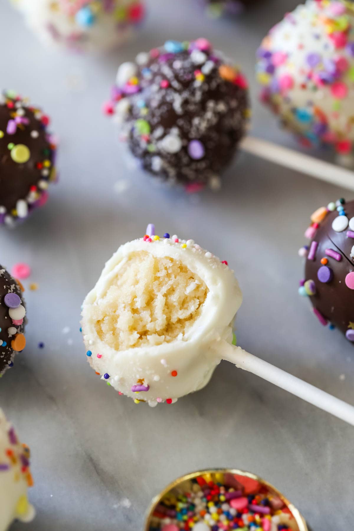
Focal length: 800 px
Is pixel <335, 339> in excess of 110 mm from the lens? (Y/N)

Y

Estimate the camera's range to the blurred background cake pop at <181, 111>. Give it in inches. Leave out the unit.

8.4

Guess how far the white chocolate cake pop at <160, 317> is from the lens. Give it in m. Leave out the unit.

0.182

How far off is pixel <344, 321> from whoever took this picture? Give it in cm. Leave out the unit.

19.3

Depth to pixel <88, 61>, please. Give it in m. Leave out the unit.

0.271

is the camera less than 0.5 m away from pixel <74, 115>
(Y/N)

Y

